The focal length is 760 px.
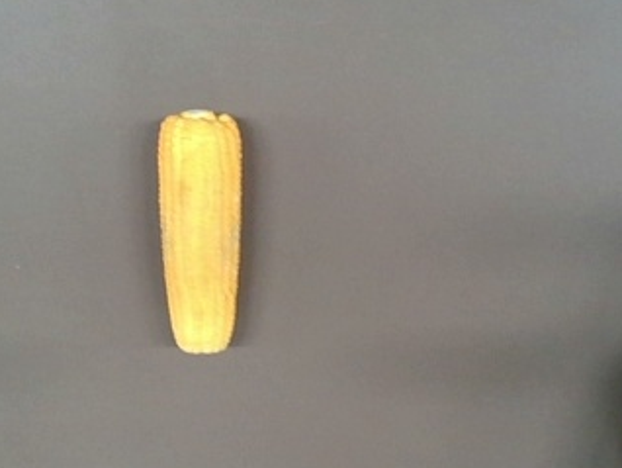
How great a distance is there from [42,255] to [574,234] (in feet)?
1.177

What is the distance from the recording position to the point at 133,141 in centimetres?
49.3

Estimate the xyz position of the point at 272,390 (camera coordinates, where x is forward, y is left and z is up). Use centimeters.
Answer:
(53.3, 2.7, -11.2)

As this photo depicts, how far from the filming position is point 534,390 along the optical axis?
538 mm

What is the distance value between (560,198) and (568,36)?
102 millimetres

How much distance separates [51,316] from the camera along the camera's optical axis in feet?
1.693

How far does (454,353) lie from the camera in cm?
53.1

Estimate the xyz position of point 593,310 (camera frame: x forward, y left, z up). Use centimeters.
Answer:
(52.7, -19.4, -5.3)

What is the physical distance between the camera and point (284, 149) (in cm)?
49.7

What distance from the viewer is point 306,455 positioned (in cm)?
54.5

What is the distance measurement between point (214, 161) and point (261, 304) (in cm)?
11.3

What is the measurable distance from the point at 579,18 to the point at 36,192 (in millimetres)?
365

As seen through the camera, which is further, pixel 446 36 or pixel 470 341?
pixel 470 341

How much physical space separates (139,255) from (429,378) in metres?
0.219

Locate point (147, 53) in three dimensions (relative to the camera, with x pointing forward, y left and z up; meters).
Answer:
(0.482, 0.103, 0.113)

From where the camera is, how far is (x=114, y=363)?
0.525 metres

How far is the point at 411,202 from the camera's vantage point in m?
0.508

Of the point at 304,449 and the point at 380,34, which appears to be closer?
the point at 380,34

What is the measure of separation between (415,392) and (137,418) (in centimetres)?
20.0

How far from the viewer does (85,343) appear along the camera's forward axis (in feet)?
1.711
